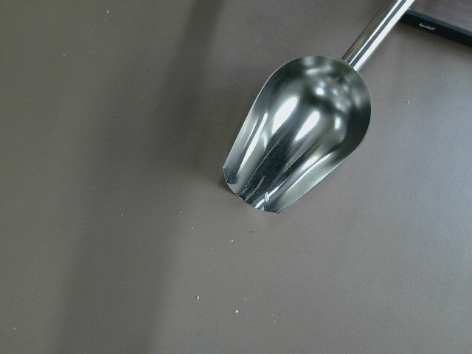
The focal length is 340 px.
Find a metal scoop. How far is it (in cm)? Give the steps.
Location: (305, 123)
Edge pixels: (274, 72), (368, 122)
Span in pixels = sqrt((368 - 274)^2 + (122 - 72)^2) = 106 px
True span: about 9.0 cm
Depth = focal length * true span / span in pixels = 340 * 9.0 / 106 = 28.9 cm
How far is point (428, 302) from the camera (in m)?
0.34
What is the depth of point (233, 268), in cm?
32.8
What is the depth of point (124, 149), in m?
0.32
